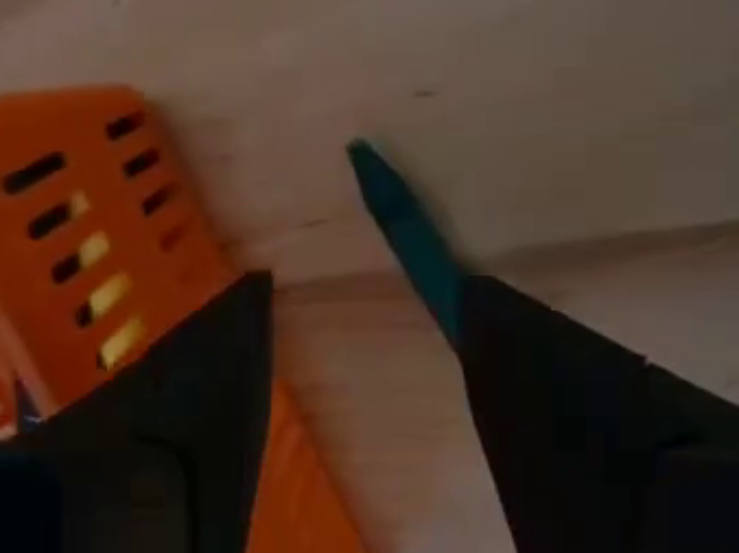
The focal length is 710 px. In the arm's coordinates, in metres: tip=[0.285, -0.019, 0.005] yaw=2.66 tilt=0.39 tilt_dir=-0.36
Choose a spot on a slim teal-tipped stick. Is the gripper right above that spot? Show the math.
Slim teal-tipped stick: at (403, 237)
Where the gripper would land: (406, 259)
Offset right in the picture ~ 0.000 m
Offset up in the picture ~ 0.004 m
Picture right, in the arm's axes = (cos(yaw), sin(yaw)) = (cos(2.66), sin(2.66)) = (-0.886, 0.463)
Picture up, in the arm's axes = (-sin(yaw), cos(yaw)) = (-0.463, -0.886)
Move = offset right * picture right + offset up * picture up = 0.000 * (-0.886, 0.463) + 0.004 * (-0.463, -0.886) = (-0.002, -0.004) m
New position = tip + move = (0.285, -0.019) + (-0.002, -0.004) = (0.283, -0.023) m
Length of the move = sqrt((-0.002)**2 + (-0.004)**2) = 0.004 m
Lined up (within 0.02 m)? 0.004 < 0.02, so yes
